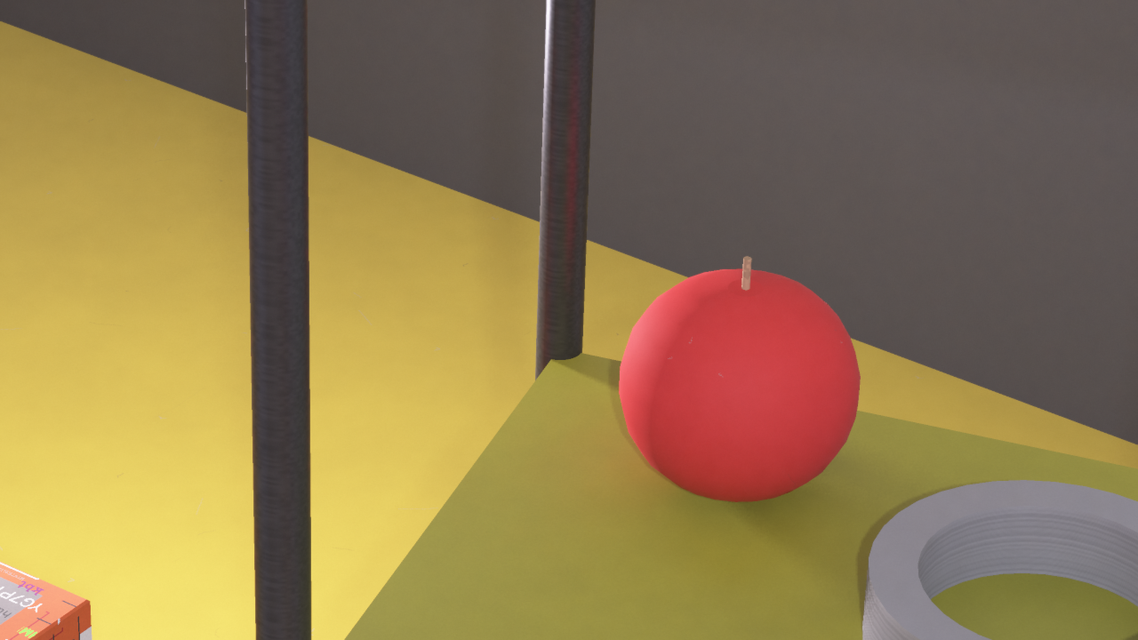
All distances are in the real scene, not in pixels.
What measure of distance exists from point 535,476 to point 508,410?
0.615 meters

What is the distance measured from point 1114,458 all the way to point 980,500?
0.657 meters

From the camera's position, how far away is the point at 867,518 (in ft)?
3.504

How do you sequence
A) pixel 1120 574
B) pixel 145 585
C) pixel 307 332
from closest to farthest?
pixel 307 332 → pixel 1120 574 → pixel 145 585

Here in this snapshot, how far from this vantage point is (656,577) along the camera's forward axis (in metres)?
1.036

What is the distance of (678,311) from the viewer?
3.440 ft

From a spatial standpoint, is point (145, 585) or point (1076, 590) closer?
point (1076, 590)

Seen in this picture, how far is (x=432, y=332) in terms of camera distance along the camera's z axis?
1761 mm

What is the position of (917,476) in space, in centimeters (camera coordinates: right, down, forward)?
(10.9, 4.9, 109.0)

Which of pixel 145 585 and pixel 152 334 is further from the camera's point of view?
pixel 152 334

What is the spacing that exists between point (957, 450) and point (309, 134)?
89.6 centimetres

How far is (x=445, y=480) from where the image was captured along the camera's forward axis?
164.0 centimetres

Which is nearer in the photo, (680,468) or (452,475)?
(680,468)

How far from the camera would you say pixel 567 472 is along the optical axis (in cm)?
108.6

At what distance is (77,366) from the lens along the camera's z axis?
172.1 centimetres

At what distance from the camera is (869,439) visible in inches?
43.64

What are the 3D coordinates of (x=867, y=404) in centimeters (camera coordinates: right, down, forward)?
(14.7, 4.1, 171.3)

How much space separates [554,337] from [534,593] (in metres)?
0.137

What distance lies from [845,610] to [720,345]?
8.7cm

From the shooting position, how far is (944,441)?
3.638 feet

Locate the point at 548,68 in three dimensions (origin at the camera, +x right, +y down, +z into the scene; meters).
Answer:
(-0.006, -0.079, 1.097)

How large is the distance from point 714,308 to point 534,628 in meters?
0.113

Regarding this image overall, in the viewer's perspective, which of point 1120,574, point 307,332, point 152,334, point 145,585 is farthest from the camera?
point 152,334
